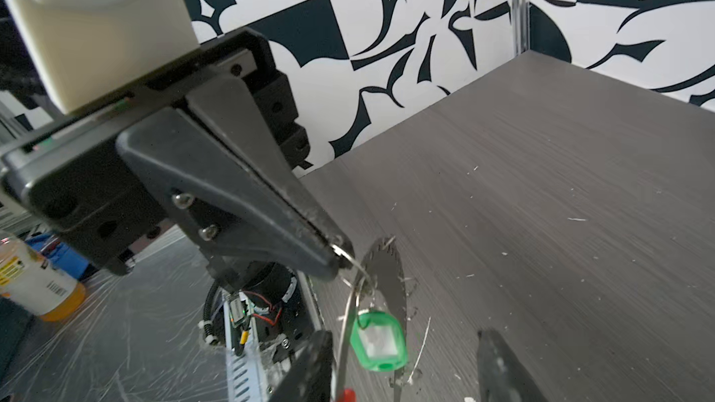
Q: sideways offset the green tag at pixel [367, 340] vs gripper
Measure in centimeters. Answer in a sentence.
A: Relative to the jaws, the side-to-side position of the green tag at pixel [367, 340] is 1.3 cm to the left.
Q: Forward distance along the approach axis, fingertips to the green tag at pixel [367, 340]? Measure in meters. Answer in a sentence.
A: The fingertips would draw even with the green tag at pixel [367, 340] after a forward move of 0.015 m.
